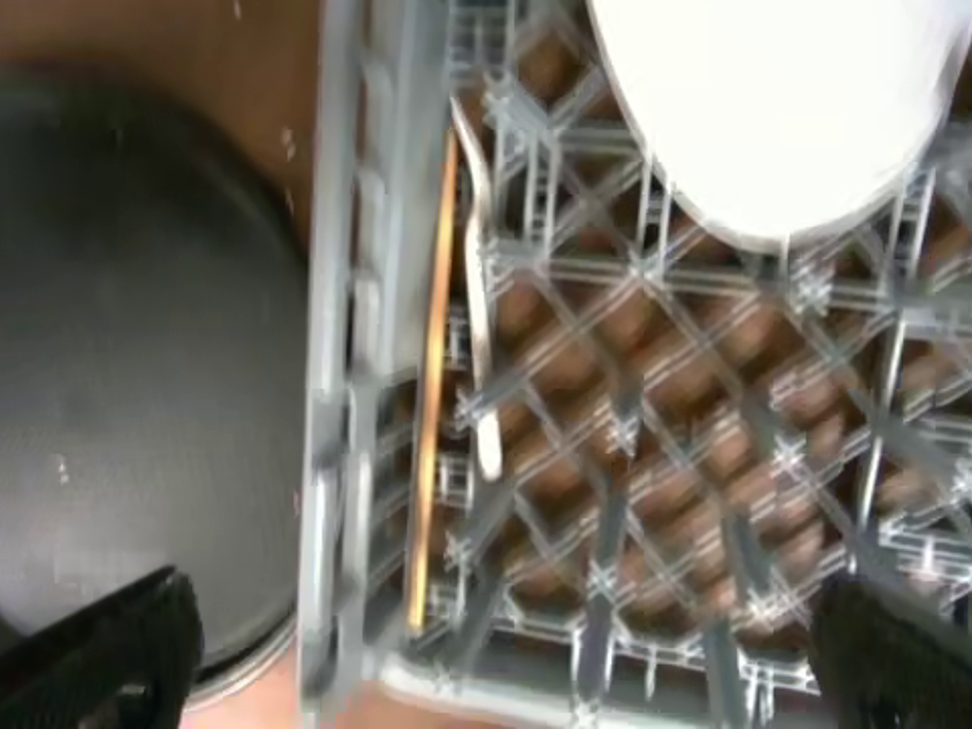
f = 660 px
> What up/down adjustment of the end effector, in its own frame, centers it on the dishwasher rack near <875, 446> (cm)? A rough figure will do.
7 cm down.
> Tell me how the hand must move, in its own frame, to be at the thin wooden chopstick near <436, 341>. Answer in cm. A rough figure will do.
3 cm to the left, then 5 cm down, then 21 cm forward.
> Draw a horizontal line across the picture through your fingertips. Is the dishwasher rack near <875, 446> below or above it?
Above.
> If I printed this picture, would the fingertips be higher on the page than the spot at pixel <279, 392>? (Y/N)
N.
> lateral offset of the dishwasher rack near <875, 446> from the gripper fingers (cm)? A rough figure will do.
15 cm to the right.
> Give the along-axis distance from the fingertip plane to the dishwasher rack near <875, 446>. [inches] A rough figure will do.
Approx. 6 in.
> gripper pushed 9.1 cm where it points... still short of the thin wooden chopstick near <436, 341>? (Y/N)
Y.
